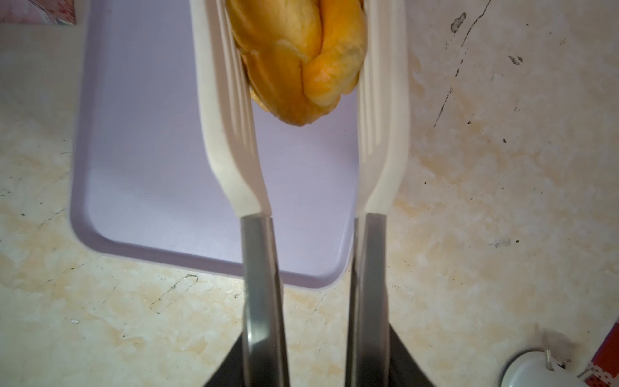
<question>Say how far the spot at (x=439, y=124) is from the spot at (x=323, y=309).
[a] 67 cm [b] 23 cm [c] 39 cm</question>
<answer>[b] 23 cm</answer>
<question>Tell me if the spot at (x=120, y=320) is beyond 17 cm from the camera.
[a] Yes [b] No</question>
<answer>[a] Yes</answer>
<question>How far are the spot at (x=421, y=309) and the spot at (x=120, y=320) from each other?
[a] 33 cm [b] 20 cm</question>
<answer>[a] 33 cm</answer>
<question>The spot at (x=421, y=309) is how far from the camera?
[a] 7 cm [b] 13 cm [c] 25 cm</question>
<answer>[c] 25 cm</answer>
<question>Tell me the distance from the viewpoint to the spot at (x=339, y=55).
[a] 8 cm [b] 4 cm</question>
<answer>[a] 8 cm</answer>
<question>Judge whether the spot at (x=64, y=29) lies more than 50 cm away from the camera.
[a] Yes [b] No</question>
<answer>[b] No</answer>
